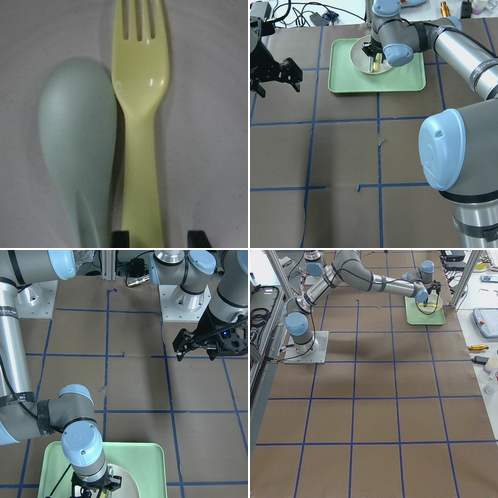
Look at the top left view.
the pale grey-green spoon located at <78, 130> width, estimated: 3.1 centimetres
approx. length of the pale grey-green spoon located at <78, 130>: 8.0 centimetres
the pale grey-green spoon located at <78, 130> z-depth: 15.8 centimetres
